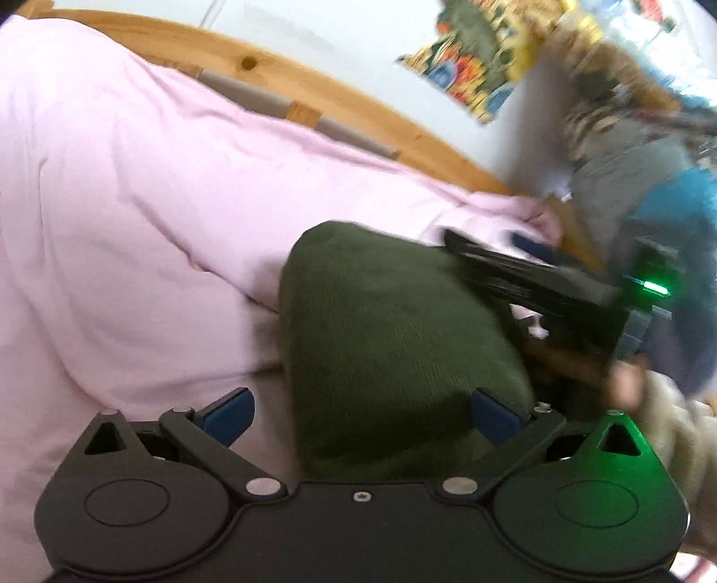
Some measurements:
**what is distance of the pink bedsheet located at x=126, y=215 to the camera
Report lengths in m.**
0.221 meters

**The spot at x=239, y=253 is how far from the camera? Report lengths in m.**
0.286 meters

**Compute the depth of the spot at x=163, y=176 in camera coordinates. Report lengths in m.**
0.262 meters

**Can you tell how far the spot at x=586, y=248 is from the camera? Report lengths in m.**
0.559 meters

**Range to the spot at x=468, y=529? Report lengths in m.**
0.047 meters

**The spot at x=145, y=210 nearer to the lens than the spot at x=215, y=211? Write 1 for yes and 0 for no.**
1

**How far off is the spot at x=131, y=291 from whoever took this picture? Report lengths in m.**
0.201 meters

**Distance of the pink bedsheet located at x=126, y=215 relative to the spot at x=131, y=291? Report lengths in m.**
0.074 meters

